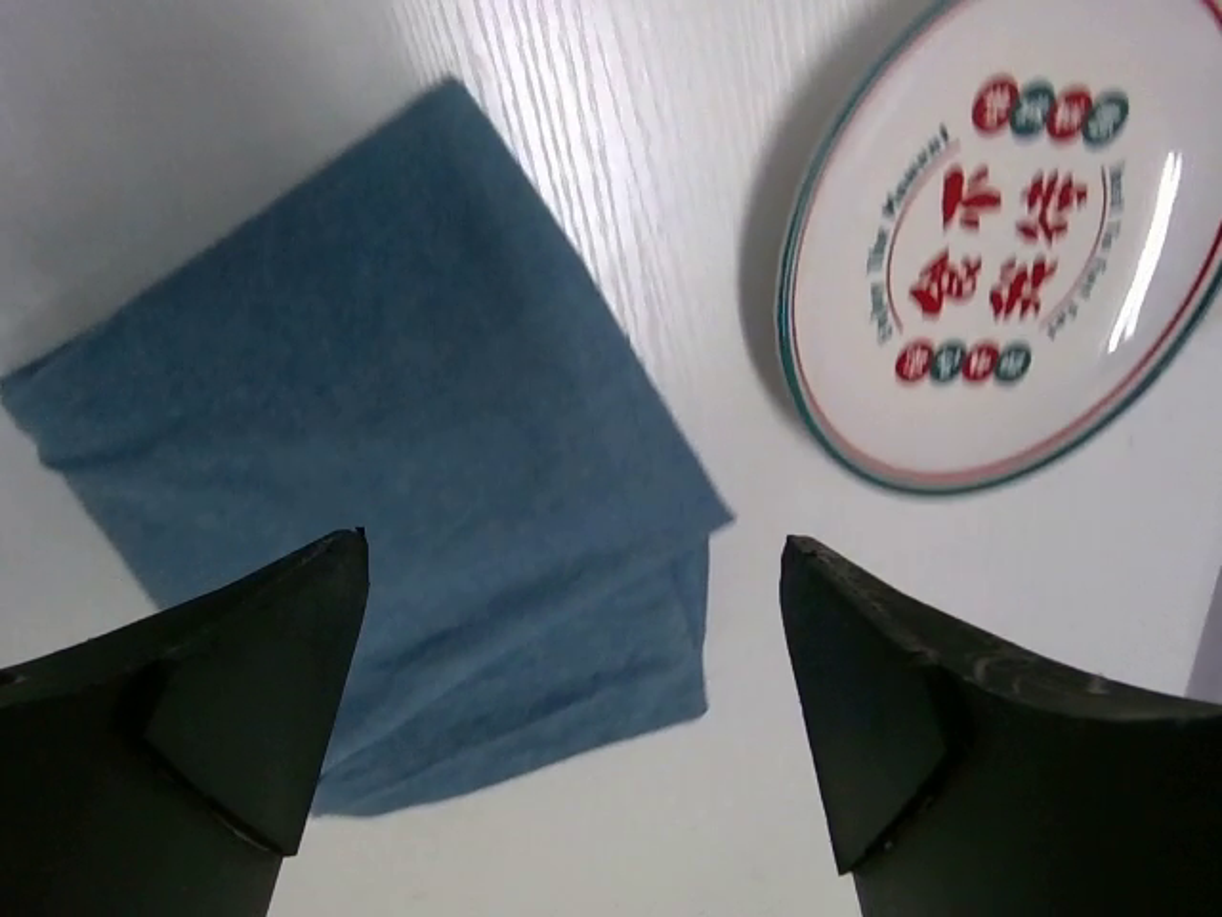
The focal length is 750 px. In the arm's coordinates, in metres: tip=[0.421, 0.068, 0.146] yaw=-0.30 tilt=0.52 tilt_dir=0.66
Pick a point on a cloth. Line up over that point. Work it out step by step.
Cloth: pixel (396, 358)
Spot straight below the gripper: (479, 380)
Gap right in the image ≈ -0.024 m
Gap up in the image ≈ 0.008 m
Image right, in the arm's axes = (cos(yaw), sin(yaw)) = (cos(-0.30), sin(-0.30)) = (0.955, -0.296)
Image up, in the arm's axes = (-sin(yaw), cos(yaw)) = (0.296, 0.955)
Move = gap right × image right + gap up × image up = -0.024 × (0.955, -0.296) + 0.008 × (0.296, 0.955) = (-0.021, 0.015) m
Goal = tip + move = (0.421, 0.068) + (-0.021, 0.015) = (0.400, 0.083) m
Distance to move = √((-0.021)² + 0.015²) = 0.026 m
Lined up before moving (within 0.02 m)? 0.026 ≥ 0.02, so no
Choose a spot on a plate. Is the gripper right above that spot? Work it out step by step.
Plate: pixel (1003, 256)
Spot straight below the gripper: (479, 380)
Gap right in the image ≈ 0.209 m
Gap up in the image ≈ 0.025 m
Image right, in the arm's axes = (cos(yaw), sin(yaw)) = (cos(-0.30), sin(-0.30)) = (0.955, -0.296)
Image up, in the arm's axes = (-sin(yaw), cos(yaw)) = (0.296, 0.955)
Move = gap right × image right + gap up × image up = 0.209 × (0.955, -0.296) + 0.025 × (0.296, 0.955) = (0.207, -0.038) m
Goal = tip + move = (0.421, 0.068) + (0.207, -0.038) = (0.628, 0.030) m
Distance to move = √(0.207² + (-0.038)²) = 0.210 m
Lined up (within 0.02 m)? 0.210 ≥ 0.02, so no
